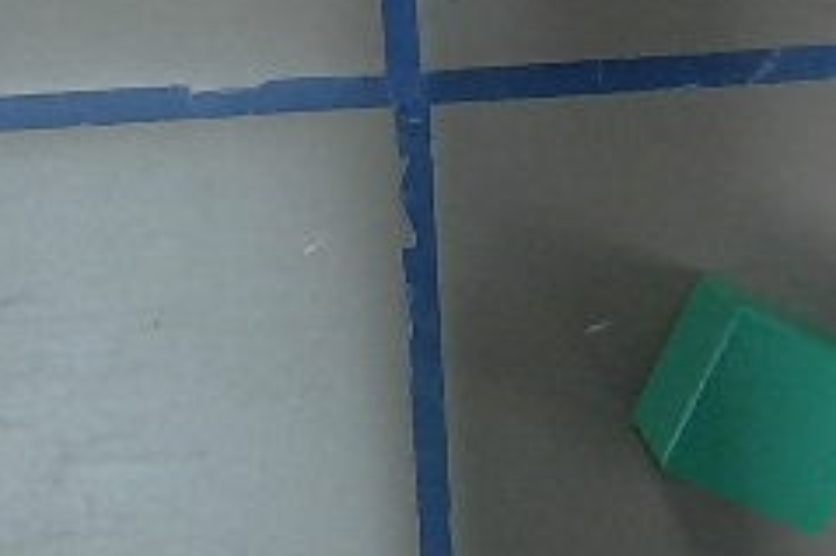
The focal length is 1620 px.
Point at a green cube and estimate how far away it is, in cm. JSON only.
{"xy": [760, 410], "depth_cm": 43.4}
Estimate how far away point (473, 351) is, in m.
0.481
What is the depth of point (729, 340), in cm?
43.0
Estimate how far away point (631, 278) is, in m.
0.478
